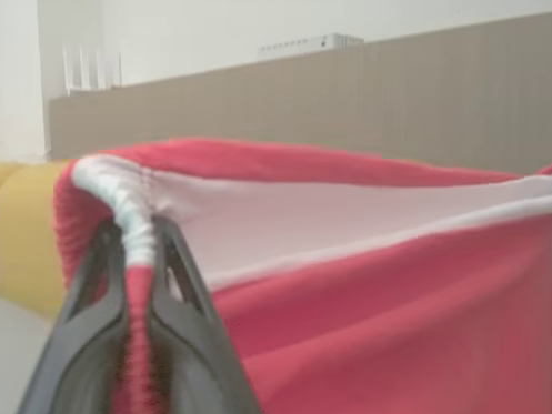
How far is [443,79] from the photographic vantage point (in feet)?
3.14

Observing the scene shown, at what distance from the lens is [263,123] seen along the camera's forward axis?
1186 millimetres

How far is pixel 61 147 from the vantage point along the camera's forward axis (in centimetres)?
168.9

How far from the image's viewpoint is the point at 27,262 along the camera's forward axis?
1.27 meters

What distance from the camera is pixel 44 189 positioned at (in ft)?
4.06

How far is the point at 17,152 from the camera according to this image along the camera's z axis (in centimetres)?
186.3

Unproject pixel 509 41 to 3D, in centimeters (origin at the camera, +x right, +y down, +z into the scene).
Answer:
(33.0, -24.2, 88.4)

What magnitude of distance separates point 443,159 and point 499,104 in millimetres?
113

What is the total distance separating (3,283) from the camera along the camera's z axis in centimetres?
137.8

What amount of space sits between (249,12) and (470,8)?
56.2 cm

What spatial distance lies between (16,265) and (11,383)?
0.62 m

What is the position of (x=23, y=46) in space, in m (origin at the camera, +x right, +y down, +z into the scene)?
(-0.866, -0.568, 1.743)

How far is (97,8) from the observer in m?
1.86

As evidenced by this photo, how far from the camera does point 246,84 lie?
120.8 centimetres

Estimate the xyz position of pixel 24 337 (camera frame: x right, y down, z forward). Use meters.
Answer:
(-0.471, 0.254, 0.965)
